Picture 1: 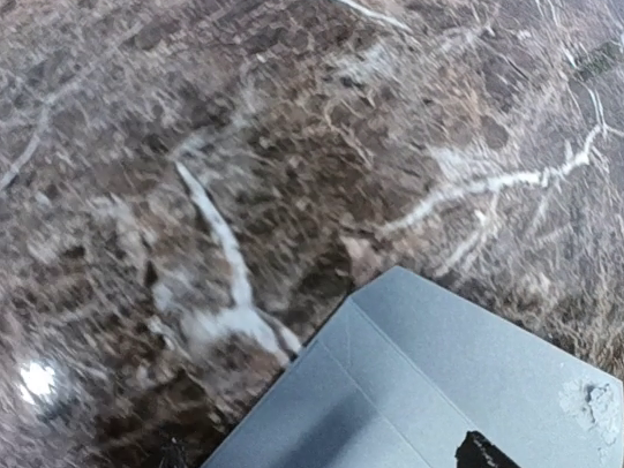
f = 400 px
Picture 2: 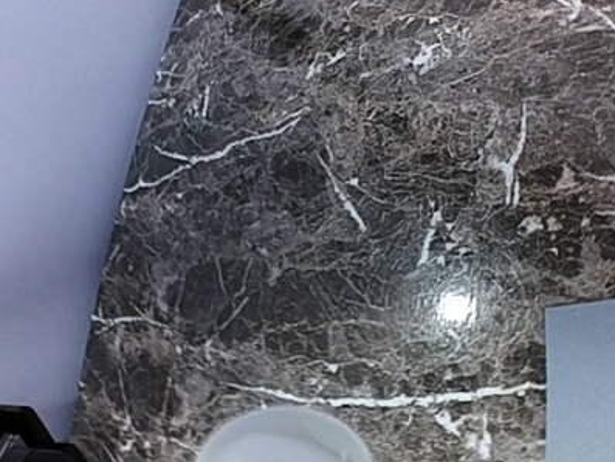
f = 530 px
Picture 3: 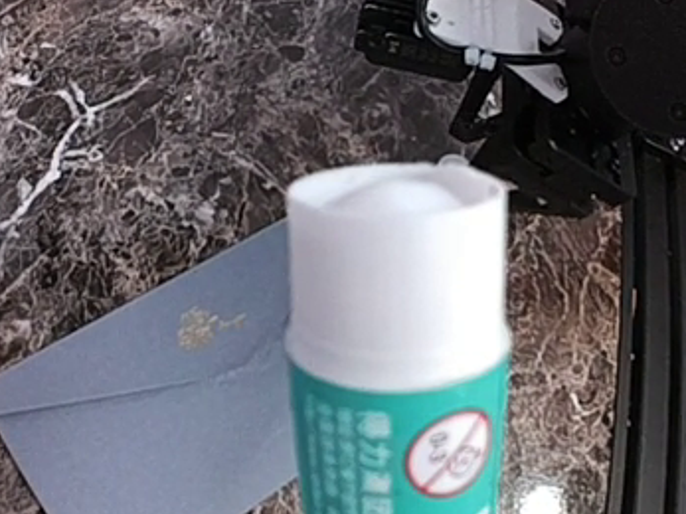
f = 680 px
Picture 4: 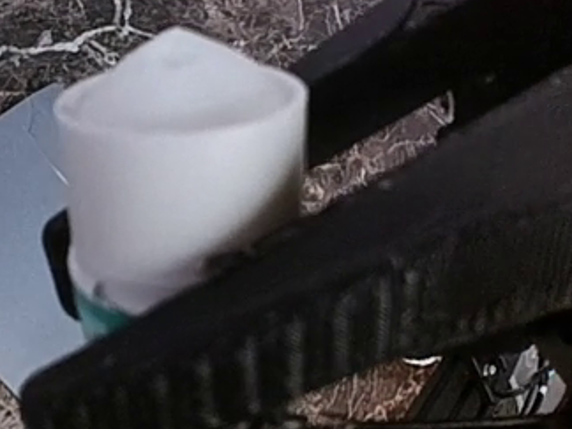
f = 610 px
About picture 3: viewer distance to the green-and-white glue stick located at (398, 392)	60 millimetres
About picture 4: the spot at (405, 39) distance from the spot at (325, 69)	11 millimetres
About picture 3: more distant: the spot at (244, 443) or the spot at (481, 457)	the spot at (244, 443)
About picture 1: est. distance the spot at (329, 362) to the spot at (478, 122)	111 millimetres
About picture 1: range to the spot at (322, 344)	113 millimetres
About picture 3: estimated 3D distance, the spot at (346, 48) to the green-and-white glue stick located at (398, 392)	400 millimetres
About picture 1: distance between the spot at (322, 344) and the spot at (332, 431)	28 millimetres
